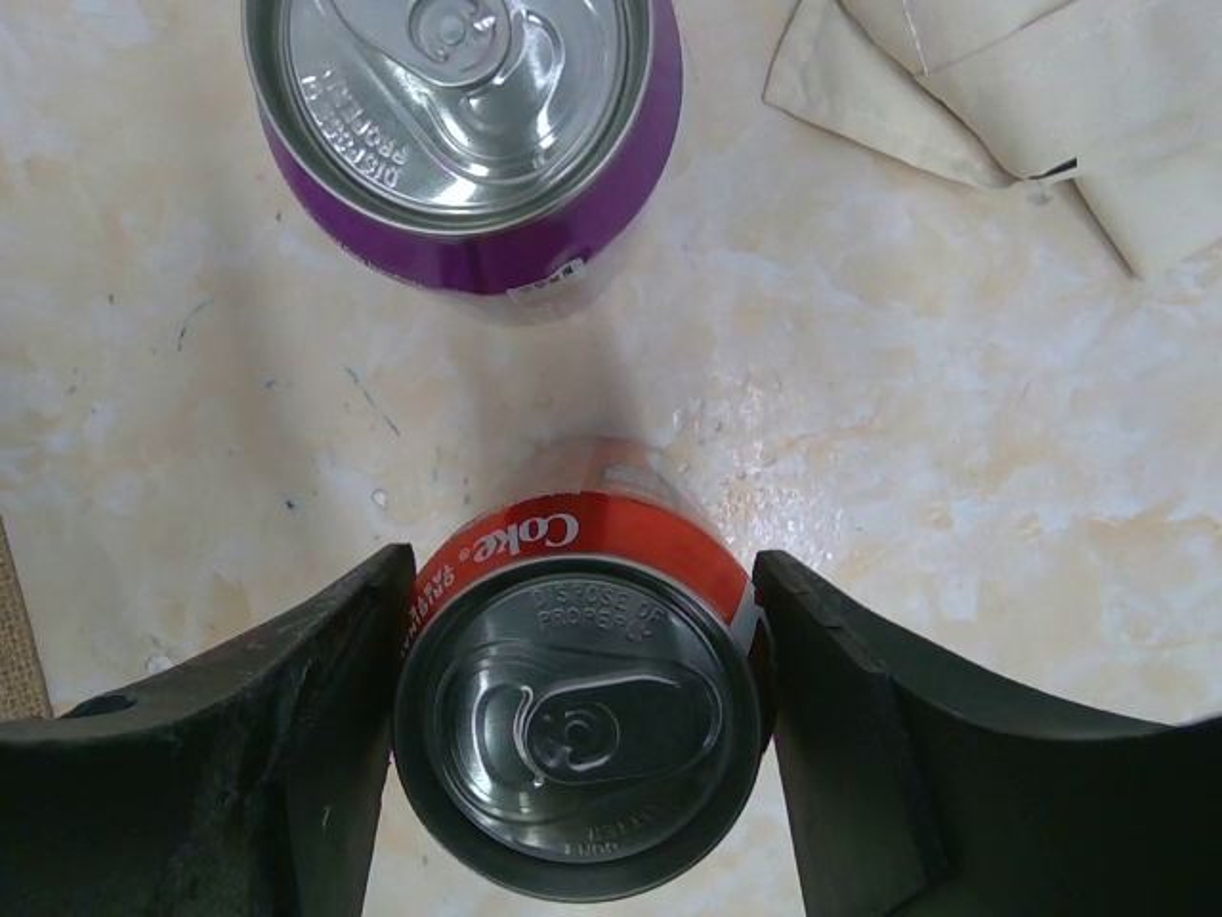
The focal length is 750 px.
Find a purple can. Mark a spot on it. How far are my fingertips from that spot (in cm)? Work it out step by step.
Where the fingertips would meet: at (592, 566), depth ≈ 14.9 cm
Purple can: at (472, 144), depth ≈ 10.1 cm
Forward = object depth - fingertip depth = 10.1 - 14.9 = -4.8 cm
Right of the fingertips ≈ -1.5 cm
Down from the fingertips ≈ -6.3 cm
Straight-line distance = √(forward² + right² + down²) = √((-4.8)² + (-1.5)² + (-6.3)²) = 8.1 cm
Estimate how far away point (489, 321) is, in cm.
21.3
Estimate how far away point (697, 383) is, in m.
0.218
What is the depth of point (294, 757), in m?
0.090
